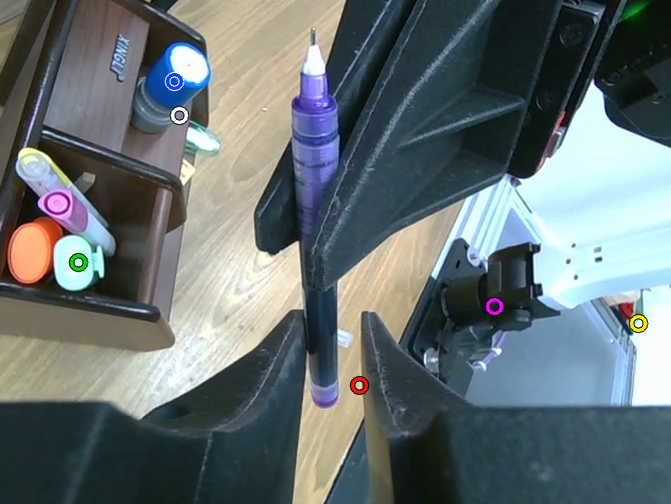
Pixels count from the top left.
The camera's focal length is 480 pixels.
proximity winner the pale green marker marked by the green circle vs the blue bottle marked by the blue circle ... The pale green marker
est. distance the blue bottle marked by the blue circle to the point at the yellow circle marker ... 46.7 inches
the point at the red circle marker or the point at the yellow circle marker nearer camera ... The point at the red circle marker
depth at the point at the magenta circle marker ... 20.5 inches
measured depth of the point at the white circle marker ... 13.2 inches
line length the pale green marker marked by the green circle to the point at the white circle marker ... 6.4 inches
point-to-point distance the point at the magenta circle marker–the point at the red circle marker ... 6.8 inches
